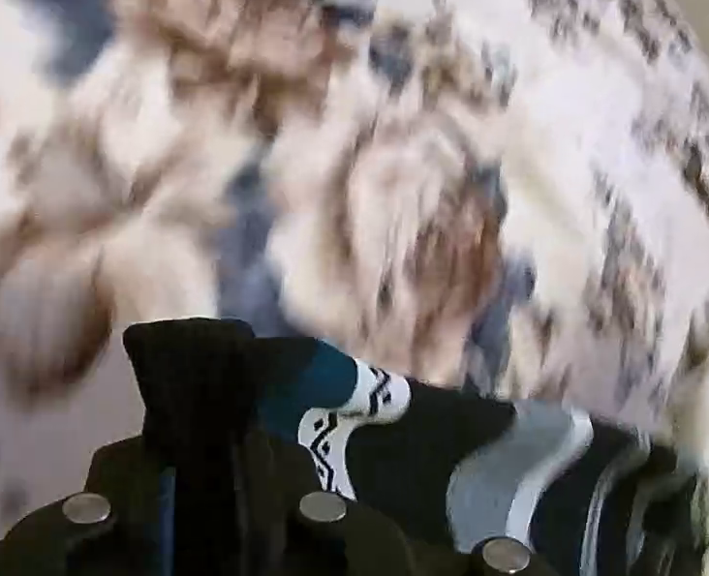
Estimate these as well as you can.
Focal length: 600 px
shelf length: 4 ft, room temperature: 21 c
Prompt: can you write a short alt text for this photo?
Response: a black gripper in front of a wavy-patterned dark cloth and a blurry floral fabric.

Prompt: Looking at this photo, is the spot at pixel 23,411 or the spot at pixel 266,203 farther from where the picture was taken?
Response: The spot at pixel 266,203 is further.

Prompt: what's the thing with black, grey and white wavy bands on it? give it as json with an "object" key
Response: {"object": "patterned cloth"}

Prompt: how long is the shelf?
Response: the shelf is 4 ft long.

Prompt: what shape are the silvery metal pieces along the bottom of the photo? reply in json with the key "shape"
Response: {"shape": "oval"}

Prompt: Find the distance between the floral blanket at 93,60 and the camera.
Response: It's 25.1 cm away.

